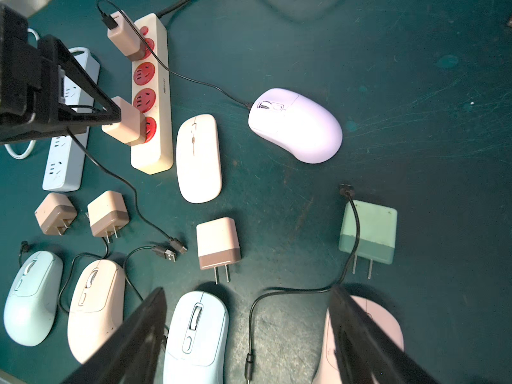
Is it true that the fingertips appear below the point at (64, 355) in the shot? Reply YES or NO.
NO.
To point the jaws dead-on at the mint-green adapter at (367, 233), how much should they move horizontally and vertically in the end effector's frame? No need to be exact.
11 centimeters right; 4 centimeters down.
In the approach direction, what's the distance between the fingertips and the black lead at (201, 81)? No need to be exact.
30 centimeters.
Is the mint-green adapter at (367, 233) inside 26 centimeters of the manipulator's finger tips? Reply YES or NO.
YES.
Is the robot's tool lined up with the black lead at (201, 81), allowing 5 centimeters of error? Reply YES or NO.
NO.
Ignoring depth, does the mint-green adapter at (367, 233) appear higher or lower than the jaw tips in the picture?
Higher.
